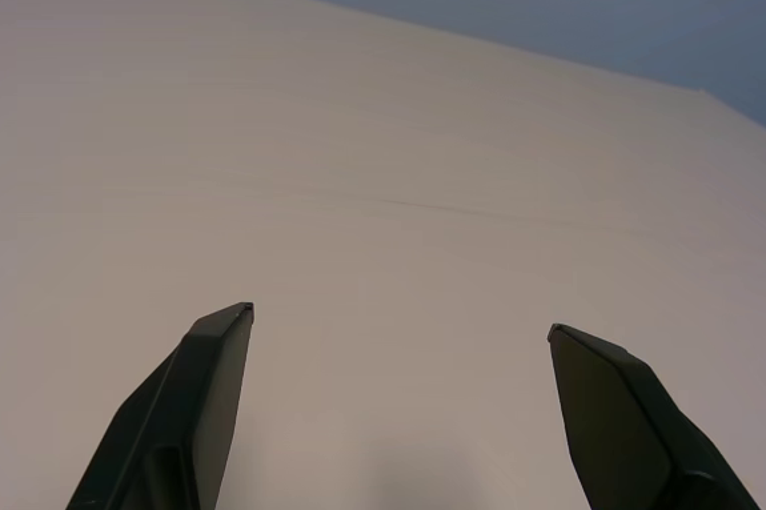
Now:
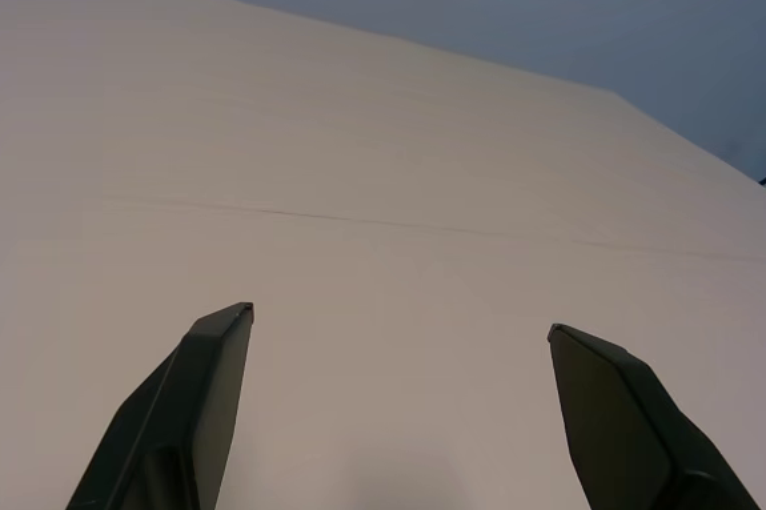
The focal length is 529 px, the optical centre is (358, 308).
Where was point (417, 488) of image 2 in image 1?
[551, 454]
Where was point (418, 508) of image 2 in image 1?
[555, 471]
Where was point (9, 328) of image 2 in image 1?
[183, 295]
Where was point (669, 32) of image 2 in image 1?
[764, 24]
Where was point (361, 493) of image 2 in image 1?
[502, 455]
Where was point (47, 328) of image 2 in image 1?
[213, 297]
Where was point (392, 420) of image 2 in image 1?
[521, 392]
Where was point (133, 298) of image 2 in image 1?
[281, 274]
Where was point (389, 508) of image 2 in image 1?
[528, 469]
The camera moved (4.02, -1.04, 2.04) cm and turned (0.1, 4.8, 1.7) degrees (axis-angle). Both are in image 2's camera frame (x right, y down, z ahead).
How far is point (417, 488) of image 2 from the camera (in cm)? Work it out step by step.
Match in image 1: (551, 454)
Lens distortion: small
Without the rotation = (551, 454) rotated by (-0.1, -4.8, -1.7) degrees = (506, 446)
Shift in x = 506 - 417 = 89 px
Pixels from centre = 506 - 358 = 148 px
Depth = (focal length × move right - pixels from centre × move ahead) / shift = (529 × 4.02 - 148 × 2.04) / 89 = (2126.58 - 301.92) / 89 = 1824.66 / 89 = 20.5 cm
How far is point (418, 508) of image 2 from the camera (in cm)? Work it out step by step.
Match in image 1: (555, 471)
Lens distortion: small
Without the rotation = (555, 471) rotated by (-0.1, -4.8, -1.7) degrees = (511, 462)
Shift in x = 511 - 418 = 93 px
Pixels from centre = 511 - 358 = 153 px
Depth = (focal length × move right - pixels from centre × move ahead) / shift = (529 × 4.02 - 153 × 2.04) / 93 = (2126.58 - 312.12) / 93 = 1814.46 / 93 = 19.5 cm
